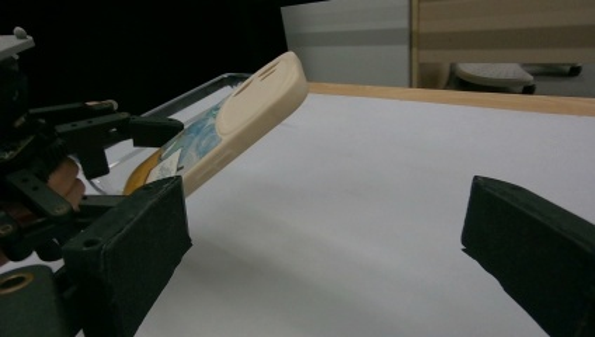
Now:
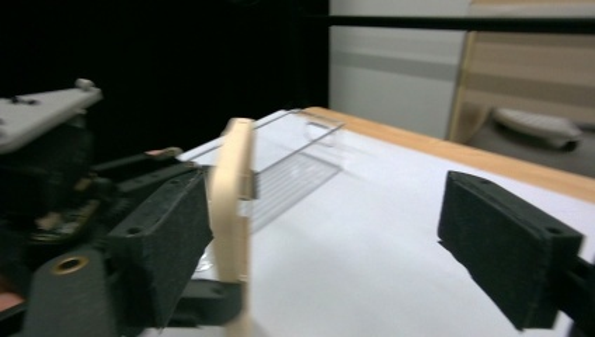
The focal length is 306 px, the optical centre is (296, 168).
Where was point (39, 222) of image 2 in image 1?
moved
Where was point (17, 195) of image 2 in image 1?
moved
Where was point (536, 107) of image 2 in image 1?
[486, 56]
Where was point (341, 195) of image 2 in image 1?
[274, 142]
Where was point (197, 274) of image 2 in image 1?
hidden
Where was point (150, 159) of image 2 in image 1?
moved
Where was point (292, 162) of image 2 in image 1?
hidden
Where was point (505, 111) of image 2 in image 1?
[465, 68]
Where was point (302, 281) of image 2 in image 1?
[231, 212]
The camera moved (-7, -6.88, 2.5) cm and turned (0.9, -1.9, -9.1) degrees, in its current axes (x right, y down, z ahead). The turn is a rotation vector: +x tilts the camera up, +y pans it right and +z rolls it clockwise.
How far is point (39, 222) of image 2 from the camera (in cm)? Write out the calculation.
Match in image 1: it moved, so can't triangulate
Depth ≈ 14.6 cm
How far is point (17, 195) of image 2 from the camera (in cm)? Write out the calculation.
Match in image 1: it moved, so can't triangulate
Depth ≈ 13.8 cm
